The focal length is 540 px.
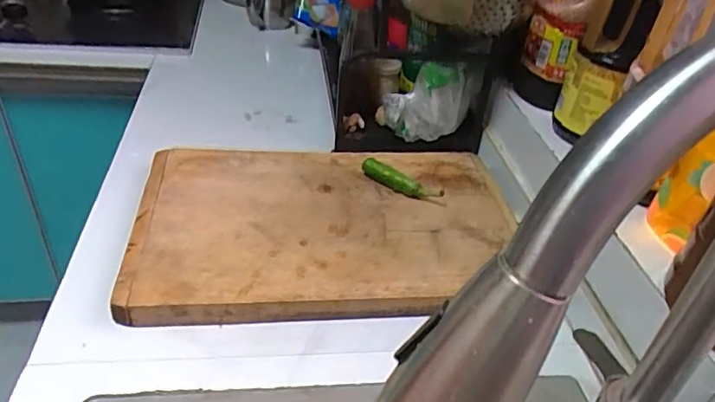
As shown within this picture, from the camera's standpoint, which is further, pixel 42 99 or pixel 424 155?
pixel 42 99

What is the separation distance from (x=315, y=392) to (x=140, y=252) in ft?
0.778

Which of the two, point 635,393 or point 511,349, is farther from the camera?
point 635,393

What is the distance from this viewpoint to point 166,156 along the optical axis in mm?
720

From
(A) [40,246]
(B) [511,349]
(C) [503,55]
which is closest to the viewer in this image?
(B) [511,349]

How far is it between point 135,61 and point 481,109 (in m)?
0.632

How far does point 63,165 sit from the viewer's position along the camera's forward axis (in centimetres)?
117.7

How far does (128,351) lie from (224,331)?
9.0 centimetres

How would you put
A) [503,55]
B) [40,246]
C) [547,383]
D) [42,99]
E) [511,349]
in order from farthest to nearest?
[40,246] > [42,99] > [503,55] > [547,383] > [511,349]

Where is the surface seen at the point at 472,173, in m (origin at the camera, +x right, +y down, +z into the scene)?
(0.160, -0.038, 0.751)

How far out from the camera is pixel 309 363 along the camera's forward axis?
51.5 cm

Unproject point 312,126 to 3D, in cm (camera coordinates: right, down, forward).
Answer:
(-11.0, -18.4, 132.3)

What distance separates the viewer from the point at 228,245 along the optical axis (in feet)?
1.962

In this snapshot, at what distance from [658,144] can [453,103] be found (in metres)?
0.638

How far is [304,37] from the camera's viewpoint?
1.170 m

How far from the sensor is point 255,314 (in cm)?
53.6

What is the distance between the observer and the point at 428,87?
77.2cm

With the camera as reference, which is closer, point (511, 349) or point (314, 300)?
point (511, 349)

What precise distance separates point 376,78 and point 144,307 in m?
0.526

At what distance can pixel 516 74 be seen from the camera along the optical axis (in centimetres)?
80.3

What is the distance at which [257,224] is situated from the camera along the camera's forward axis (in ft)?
2.039

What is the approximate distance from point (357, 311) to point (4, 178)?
3.373ft

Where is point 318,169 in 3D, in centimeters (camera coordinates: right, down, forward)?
(-5.2, -4.2, 72.2)
